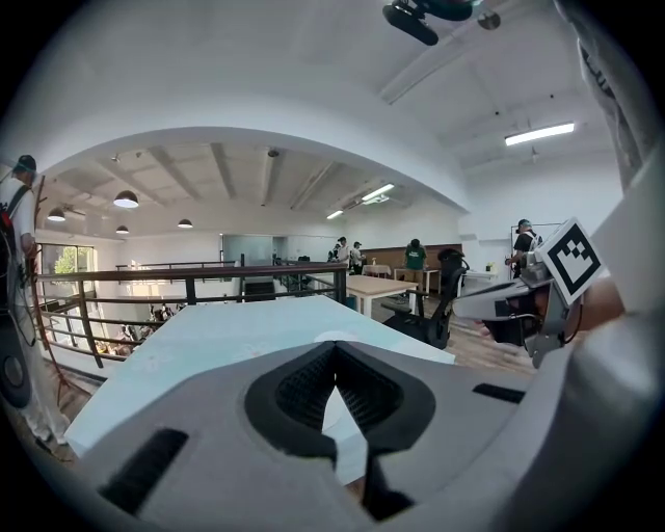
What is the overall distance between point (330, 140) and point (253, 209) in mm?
5242

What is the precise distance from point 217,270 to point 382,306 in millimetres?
1277

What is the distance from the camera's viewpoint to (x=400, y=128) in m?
1.792

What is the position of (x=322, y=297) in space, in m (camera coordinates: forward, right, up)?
(1.183, -0.066, -0.261)

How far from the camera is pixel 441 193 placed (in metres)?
2.170

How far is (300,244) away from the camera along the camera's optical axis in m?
5.810

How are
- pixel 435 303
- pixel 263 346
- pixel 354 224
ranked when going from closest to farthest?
1. pixel 263 346
2. pixel 435 303
3. pixel 354 224

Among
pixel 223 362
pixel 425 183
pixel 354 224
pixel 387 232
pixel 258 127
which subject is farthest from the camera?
pixel 354 224

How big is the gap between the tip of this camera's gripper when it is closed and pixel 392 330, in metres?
0.593

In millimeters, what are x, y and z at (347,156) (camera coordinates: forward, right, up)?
(1461, 172, 1134)

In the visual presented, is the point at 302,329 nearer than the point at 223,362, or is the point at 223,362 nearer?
the point at 223,362

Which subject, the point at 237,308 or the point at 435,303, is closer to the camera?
the point at 237,308

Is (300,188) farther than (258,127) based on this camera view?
Yes

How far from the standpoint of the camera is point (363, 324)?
678 millimetres

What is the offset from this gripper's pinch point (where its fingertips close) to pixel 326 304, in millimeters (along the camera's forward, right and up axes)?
(878, -37, -213)

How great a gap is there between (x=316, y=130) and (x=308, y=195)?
4202 mm

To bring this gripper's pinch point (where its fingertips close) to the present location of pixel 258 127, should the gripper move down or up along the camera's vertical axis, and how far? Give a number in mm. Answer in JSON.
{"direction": "up", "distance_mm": 1203}

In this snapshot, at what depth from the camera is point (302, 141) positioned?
1.220 meters

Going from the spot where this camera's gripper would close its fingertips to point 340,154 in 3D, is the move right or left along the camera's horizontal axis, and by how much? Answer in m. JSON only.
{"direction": "right", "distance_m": 0.086}

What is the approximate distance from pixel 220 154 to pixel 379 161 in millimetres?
3963

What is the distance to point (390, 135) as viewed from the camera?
5.528 feet

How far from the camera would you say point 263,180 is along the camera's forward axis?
4.310 meters

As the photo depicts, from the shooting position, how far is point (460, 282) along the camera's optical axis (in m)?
2.905

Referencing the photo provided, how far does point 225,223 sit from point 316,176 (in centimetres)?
373.1

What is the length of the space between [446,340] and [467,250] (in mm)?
3301

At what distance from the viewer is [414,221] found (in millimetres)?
4442

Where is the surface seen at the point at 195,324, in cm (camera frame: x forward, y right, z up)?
(57.8, -64.0, -29.0)
